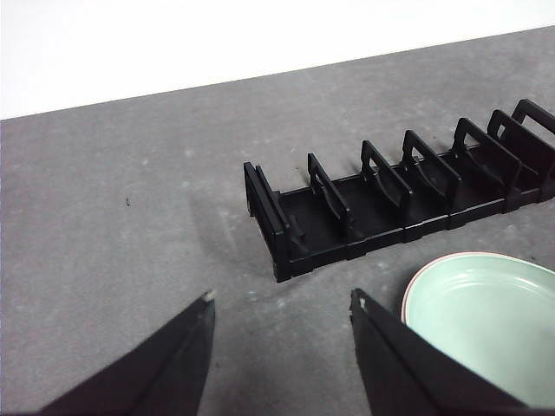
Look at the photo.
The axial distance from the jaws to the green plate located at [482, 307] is 0.23 meters.
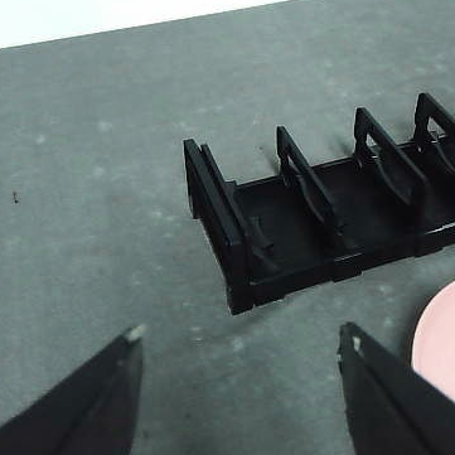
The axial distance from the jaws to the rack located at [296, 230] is 0.34 meters.
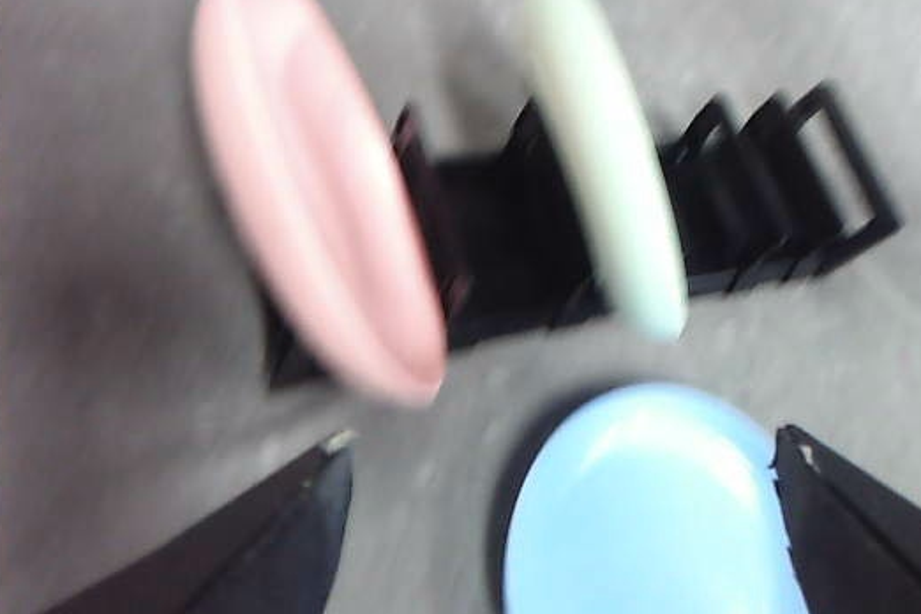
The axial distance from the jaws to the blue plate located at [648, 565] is 0.24 meters.
